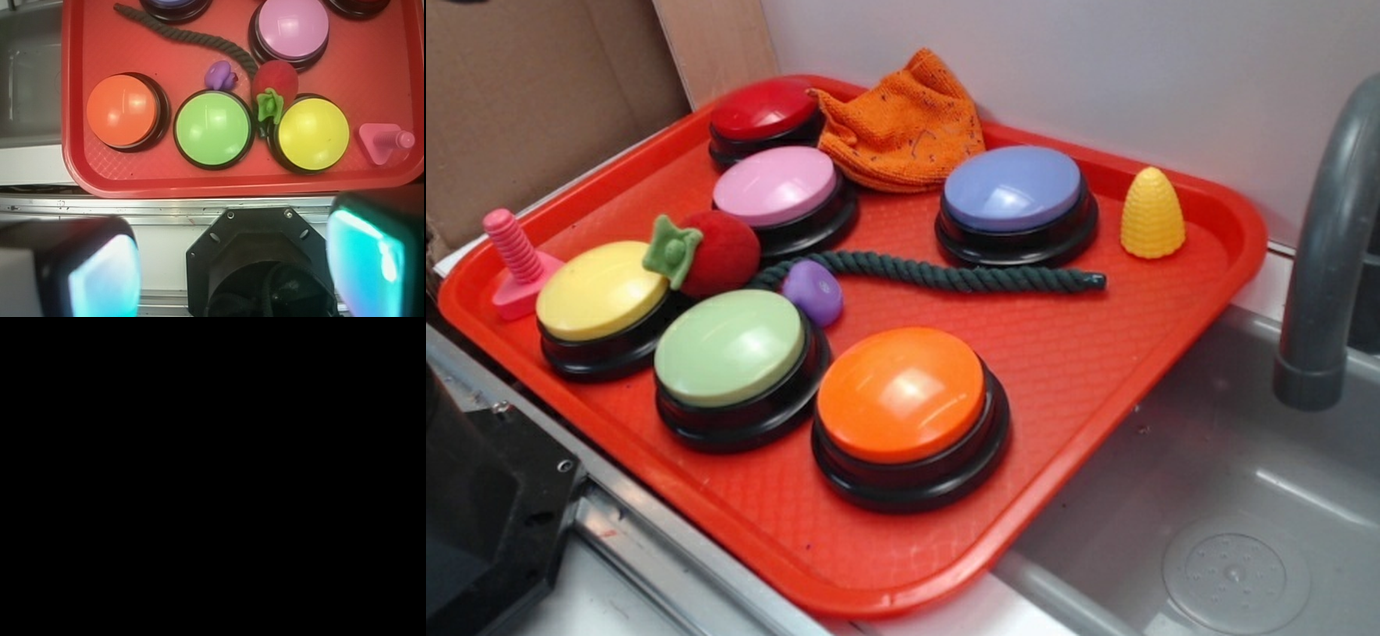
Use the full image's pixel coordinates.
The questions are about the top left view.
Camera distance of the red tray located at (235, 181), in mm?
278mm.
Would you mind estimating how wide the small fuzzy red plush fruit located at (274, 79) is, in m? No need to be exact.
0.04m.
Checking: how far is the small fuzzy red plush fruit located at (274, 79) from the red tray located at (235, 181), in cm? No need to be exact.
12cm.
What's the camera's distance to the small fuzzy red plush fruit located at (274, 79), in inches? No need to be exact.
9in.
